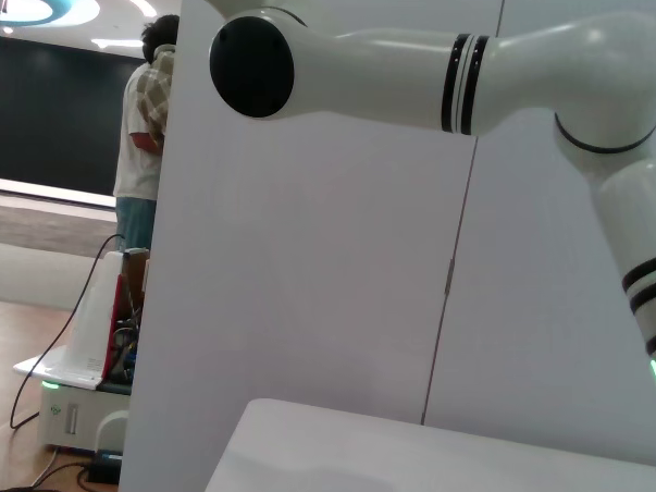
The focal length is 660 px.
From where this photo was taken, how far away is the spot at pixel (274, 164)? I need it in mm. Just the number. 777
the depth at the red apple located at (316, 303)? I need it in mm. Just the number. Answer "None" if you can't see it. None
In this picture, how far from the camera is the spot at pixel (171, 162)? I need it in mm. Just the number. 790
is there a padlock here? no
At which pixel can you see a pale panelled wall, and how far away, in mm? Answer "None" if you can't see it. (334, 312), 788mm
